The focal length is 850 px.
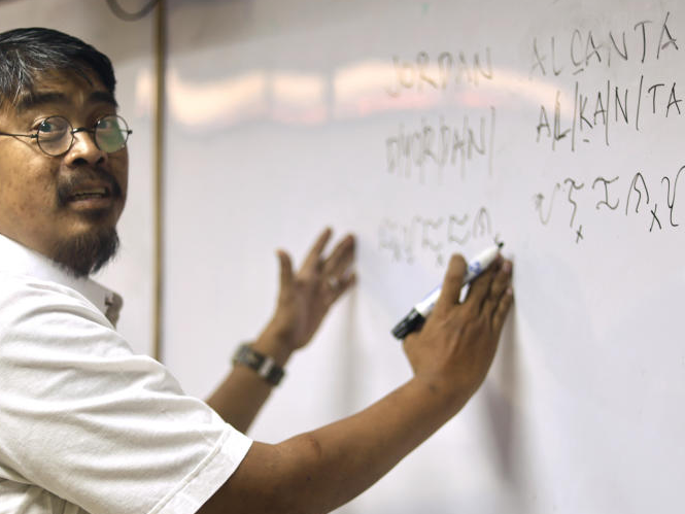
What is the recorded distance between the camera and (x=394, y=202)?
119 cm

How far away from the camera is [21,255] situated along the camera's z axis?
871 mm

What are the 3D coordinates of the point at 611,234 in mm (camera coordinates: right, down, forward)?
(296, -25, 928)

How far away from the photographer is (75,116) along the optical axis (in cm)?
88

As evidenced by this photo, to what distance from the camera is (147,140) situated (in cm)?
158

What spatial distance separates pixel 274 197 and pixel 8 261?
0.58 meters

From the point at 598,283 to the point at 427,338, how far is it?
204 millimetres

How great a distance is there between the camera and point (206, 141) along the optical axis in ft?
4.90

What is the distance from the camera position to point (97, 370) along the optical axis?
747 millimetres

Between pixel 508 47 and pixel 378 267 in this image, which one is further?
pixel 378 267

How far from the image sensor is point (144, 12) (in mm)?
1534

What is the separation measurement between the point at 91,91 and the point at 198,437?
0.38 meters

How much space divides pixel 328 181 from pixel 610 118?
485 mm

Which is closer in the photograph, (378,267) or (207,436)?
(207,436)

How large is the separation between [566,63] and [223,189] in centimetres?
69

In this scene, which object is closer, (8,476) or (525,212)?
(8,476)

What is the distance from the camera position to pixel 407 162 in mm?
1165

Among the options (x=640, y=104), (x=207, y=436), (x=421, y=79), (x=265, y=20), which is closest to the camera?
(x=207, y=436)

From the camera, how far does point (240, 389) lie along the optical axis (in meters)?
1.25

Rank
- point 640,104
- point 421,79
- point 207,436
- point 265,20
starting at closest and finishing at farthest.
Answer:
point 207,436
point 640,104
point 421,79
point 265,20

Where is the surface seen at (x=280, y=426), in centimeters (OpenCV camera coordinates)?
(-10, 28, 139)

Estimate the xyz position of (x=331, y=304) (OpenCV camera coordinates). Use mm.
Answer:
(-17, 72, 1294)

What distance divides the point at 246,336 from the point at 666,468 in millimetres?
741
